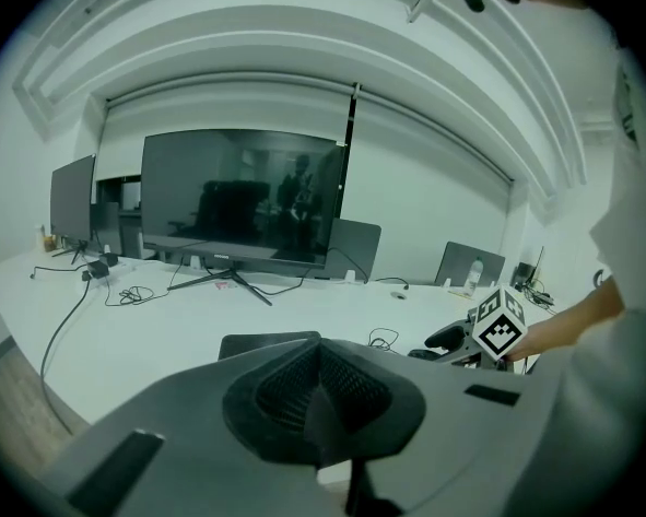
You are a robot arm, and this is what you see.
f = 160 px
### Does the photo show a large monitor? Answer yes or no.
Yes.

